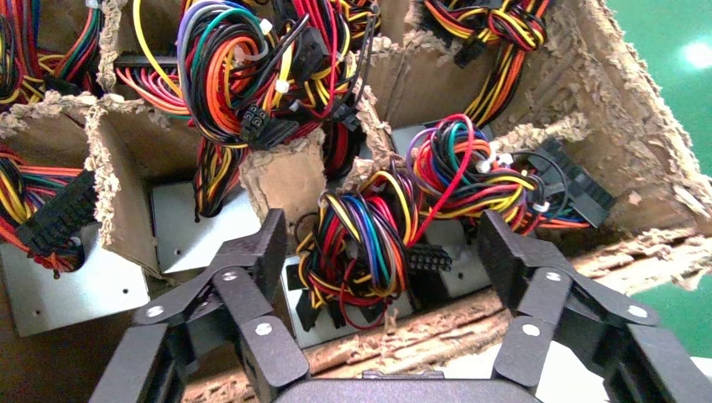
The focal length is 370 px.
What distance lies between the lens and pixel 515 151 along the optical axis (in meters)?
0.202

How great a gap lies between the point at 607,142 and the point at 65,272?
34.2 cm

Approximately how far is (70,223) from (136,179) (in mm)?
45

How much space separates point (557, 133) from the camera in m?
0.200

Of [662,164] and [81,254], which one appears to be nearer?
[662,164]

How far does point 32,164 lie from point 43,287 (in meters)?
0.089

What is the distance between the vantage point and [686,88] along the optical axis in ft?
2.071

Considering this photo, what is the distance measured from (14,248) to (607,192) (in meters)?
0.369

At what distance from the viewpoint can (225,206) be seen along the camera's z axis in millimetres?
269

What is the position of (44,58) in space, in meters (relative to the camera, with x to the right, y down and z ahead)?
(-0.180, -0.085, 0.208)

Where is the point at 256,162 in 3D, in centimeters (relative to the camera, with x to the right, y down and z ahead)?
(-5.0, -2.1, 18.0)

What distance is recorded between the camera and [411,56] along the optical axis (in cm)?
21.6

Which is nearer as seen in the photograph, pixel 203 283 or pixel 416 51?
pixel 203 283

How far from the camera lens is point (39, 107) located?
0.175m

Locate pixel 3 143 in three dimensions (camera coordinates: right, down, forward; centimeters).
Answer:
(-18.1, -3.2, 18.6)

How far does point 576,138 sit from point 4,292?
0.362 metres

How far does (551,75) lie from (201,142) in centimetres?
21.9

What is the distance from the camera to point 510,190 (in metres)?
0.198

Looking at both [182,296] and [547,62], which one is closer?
[182,296]

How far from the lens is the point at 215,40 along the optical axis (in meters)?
0.138

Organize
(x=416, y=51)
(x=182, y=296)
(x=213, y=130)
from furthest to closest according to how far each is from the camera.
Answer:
(x=416, y=51), (x=213, y=130), (x=182, y=296)

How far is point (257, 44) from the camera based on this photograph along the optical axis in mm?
152

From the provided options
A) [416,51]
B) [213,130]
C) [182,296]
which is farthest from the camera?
[416,51]
